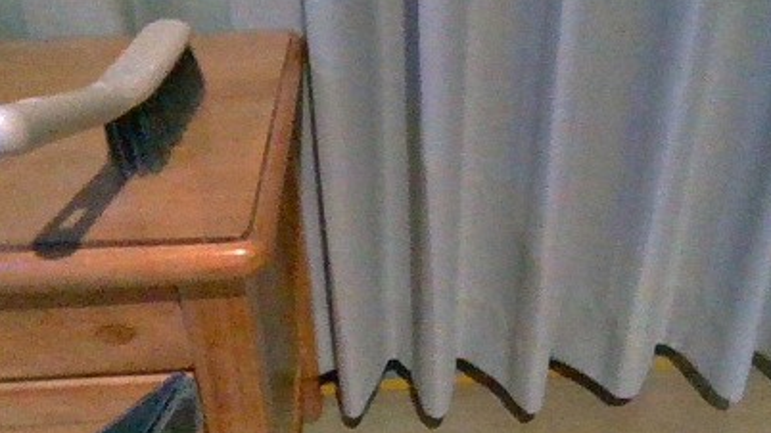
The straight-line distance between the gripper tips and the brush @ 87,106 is 14.6 inches.
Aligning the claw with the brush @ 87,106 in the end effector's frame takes 7.7 inches left and 2.9 inches down.
